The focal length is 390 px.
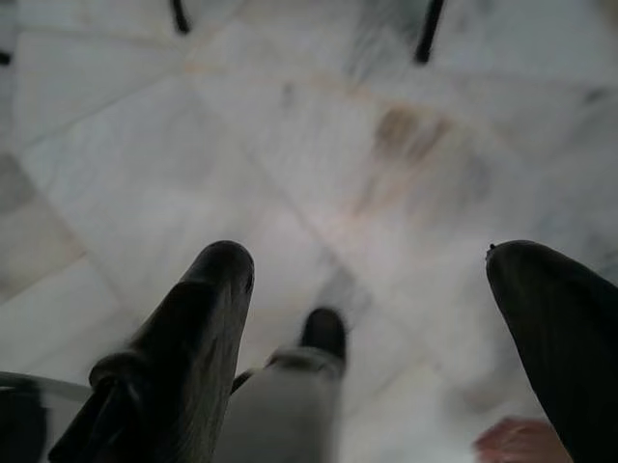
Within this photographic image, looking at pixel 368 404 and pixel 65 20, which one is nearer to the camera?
pixel 368 404

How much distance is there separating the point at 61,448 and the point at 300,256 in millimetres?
577

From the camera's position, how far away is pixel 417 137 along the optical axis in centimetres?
62.5

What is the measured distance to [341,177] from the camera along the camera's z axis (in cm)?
63.2

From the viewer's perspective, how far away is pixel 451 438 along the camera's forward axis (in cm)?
58.5

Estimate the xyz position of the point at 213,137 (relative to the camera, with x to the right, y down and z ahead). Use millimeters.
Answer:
(-164, -154, 658)

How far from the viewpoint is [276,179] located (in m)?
0.642

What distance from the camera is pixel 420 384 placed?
0.594 metres

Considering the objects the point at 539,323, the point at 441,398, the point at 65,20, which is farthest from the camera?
the point at 65,20

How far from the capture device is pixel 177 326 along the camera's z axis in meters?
0.063

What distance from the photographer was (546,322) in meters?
0.076

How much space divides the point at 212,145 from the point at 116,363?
0.638 metres

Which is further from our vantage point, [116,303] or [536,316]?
[116,303]

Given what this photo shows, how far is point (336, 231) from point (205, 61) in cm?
37.6

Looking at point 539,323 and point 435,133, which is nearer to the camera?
point 539,323

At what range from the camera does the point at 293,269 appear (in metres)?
0.627

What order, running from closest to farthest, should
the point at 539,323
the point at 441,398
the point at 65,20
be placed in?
the point at 539,323 < the point at 441,398 < the point at 65,20

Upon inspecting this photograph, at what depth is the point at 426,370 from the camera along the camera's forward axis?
595 millimetres

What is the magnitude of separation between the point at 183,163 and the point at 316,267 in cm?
28.6

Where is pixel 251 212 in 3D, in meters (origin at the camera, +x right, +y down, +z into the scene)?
(-0.097, -0.025, 0.642)

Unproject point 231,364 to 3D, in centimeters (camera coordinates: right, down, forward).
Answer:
(-1.8, 3.1, 8.7)

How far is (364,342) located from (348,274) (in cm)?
10.9

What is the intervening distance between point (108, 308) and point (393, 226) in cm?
49.2
